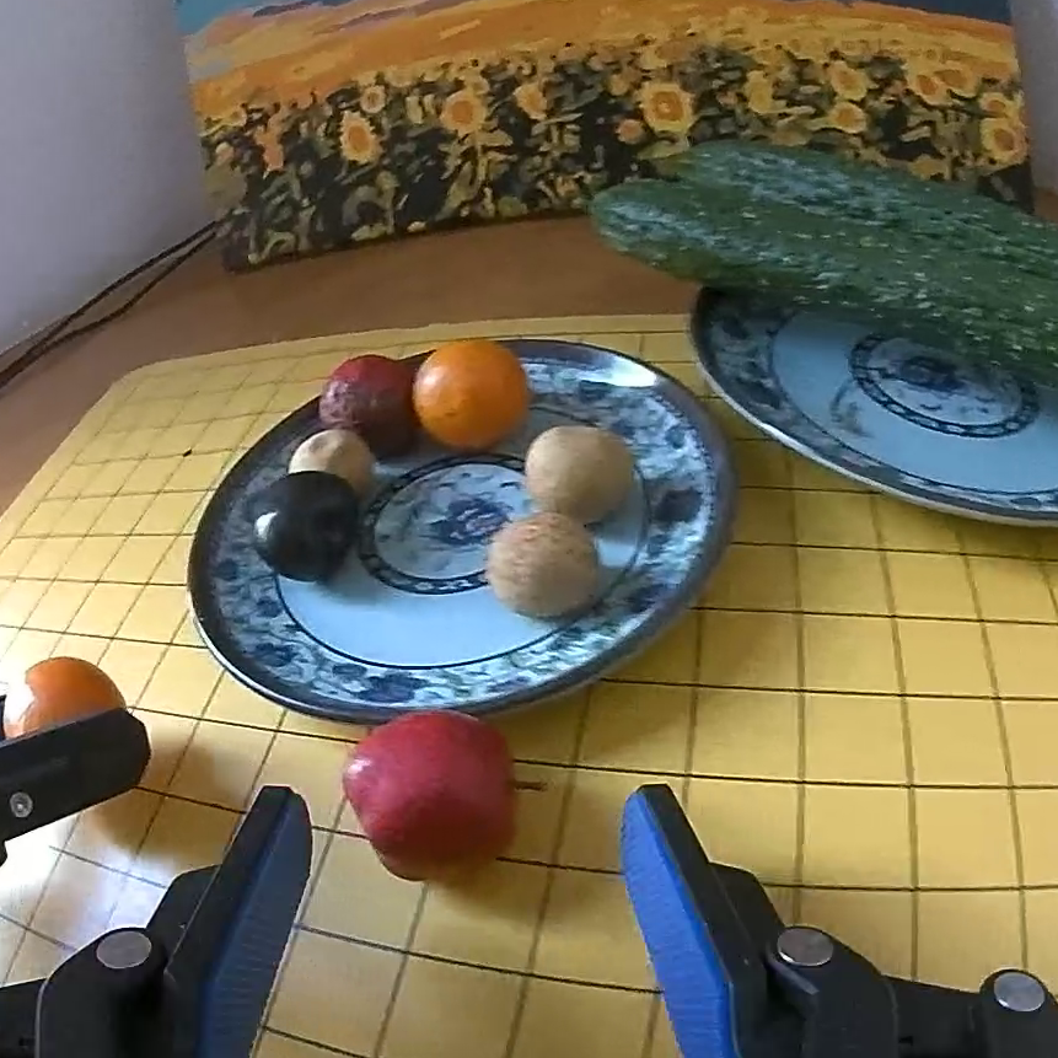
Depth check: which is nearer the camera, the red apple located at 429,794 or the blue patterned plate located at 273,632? The red apple
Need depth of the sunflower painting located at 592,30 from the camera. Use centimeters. 29.1 centimeters
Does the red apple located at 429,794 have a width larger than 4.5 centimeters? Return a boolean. False
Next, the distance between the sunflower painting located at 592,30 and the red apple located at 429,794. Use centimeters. 36.6 centimeters
